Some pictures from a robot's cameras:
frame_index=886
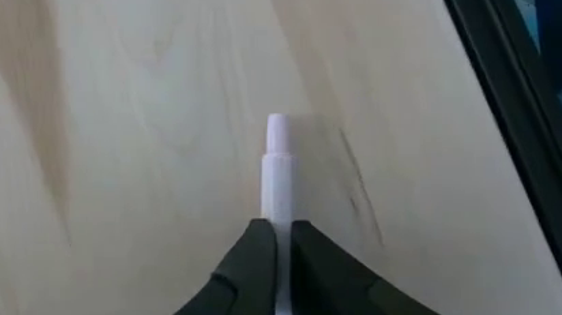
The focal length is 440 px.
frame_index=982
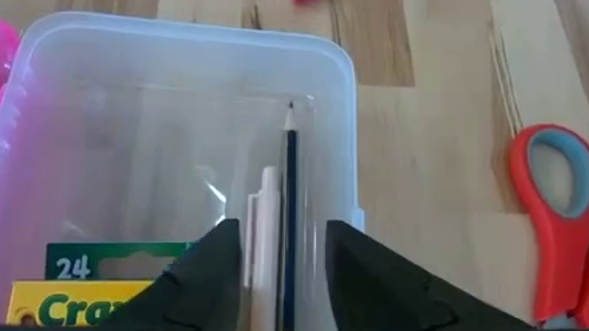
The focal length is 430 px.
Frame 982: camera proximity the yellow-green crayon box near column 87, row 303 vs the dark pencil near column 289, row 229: The yellow-green crayon box
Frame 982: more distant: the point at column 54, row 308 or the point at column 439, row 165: The point at column 439, row 165
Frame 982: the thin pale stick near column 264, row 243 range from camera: 7 inches
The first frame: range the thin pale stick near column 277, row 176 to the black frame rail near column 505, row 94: 3 inches
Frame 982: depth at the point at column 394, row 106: 8 inches
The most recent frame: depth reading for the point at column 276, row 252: 7 inches
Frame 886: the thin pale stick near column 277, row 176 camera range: 5 inches
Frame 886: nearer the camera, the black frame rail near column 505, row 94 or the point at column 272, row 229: The point at column 272, row 229
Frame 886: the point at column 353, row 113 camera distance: 5 inches
